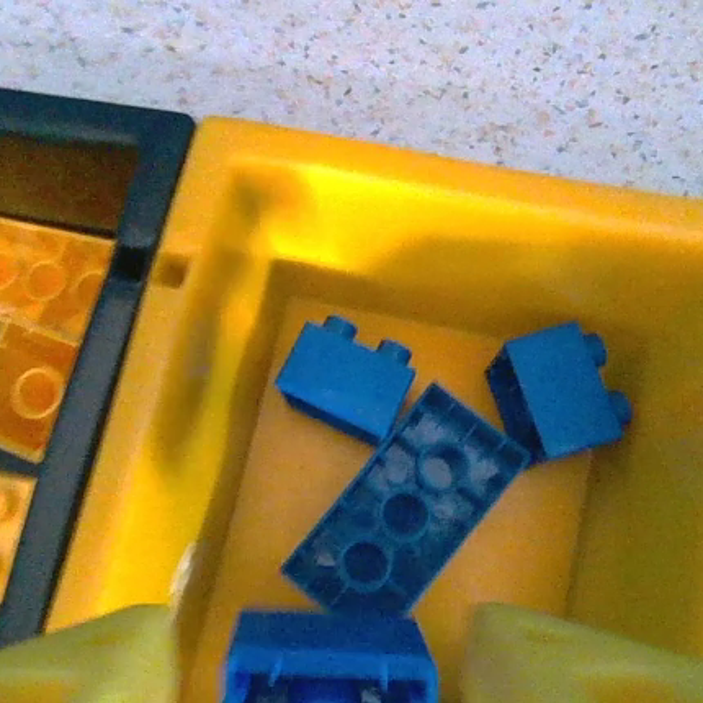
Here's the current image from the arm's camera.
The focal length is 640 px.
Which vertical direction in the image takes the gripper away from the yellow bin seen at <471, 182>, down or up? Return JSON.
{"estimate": "down"}
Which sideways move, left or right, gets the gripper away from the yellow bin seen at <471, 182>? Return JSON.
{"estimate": "left"}
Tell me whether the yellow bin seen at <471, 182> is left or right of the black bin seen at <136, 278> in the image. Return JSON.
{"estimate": "right"}
